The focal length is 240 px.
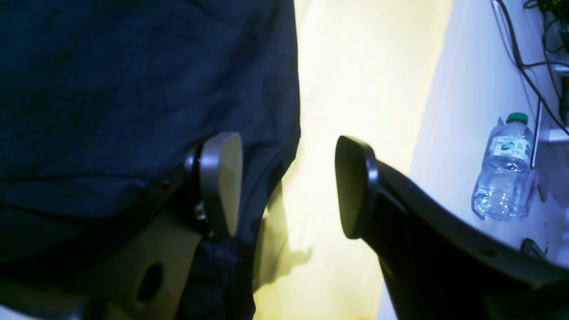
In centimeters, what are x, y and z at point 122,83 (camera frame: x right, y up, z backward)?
(-10.5, 5.0, -15.6)

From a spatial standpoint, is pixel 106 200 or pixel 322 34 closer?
pixel 106 200

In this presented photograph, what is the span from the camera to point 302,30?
23.2 cm

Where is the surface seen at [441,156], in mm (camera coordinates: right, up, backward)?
(253, 7, -394)

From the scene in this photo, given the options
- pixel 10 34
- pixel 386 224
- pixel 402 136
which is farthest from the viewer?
pixel 402 136

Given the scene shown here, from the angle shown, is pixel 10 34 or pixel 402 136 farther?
pixel 402 136

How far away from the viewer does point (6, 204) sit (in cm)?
12.9

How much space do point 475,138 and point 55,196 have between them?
1.963 feet

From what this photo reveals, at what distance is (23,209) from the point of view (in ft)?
0.437

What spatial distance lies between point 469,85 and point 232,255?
497 mm

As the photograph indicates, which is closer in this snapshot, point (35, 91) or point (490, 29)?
point (35, 91)

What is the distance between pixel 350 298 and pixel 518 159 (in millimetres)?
391

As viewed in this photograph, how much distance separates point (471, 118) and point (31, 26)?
22.89 inches

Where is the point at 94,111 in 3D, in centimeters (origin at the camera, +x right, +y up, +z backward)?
(-11.7, 3.0, -14.9)

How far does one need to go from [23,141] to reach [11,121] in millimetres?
11

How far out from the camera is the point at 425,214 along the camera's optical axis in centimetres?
6.4

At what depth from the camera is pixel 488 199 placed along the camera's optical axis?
0.451 metres

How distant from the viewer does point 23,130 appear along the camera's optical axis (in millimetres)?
131

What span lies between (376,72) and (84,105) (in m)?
0.284

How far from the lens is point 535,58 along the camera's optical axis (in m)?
0.652

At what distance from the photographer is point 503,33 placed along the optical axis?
20.76 inches

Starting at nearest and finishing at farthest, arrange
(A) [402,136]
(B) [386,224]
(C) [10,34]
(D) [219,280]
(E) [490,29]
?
(B) [386,224] → (C) [10,34] → (D) [219,280] → (A) [402,136] → (E) [490,29]

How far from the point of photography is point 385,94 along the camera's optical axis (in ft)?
1.005
